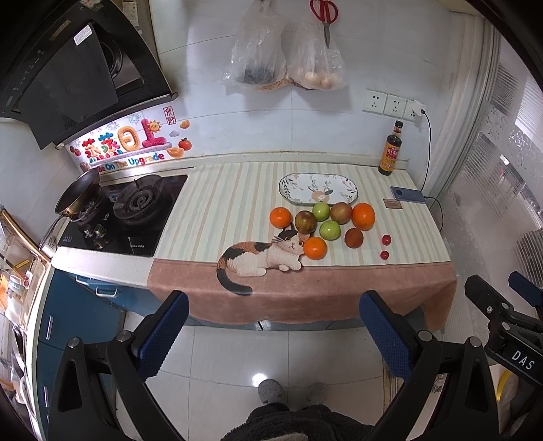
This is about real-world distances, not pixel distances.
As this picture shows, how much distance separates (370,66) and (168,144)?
2.757 ft

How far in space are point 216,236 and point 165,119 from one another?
1.737ft

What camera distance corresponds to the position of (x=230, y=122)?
69.6 centimetres

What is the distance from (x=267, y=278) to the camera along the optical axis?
52.7cm

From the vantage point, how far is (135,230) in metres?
0.637

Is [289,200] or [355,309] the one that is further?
[289,200]

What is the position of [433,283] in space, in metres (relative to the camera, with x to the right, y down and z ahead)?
(0.484, 0.160, 0.480)

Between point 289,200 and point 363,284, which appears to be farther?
point 289,200

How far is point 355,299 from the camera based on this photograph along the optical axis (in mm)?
508

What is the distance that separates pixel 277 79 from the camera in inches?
20.24

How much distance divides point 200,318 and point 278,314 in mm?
284

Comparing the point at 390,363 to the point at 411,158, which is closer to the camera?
the point at 390,363

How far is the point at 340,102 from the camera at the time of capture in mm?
609

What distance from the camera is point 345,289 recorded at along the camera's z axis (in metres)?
0.497

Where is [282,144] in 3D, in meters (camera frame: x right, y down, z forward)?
(0.038, -0.340, 0.774)

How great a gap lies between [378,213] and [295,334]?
852 mm

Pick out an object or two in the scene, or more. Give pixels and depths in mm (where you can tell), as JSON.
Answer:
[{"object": "empty oval patterned plate", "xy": [299, 183], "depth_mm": 732}, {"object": "gas hob", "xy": [135, 207], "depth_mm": 684}, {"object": "pan", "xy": [76, 196]}]

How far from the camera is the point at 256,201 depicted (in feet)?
2.285
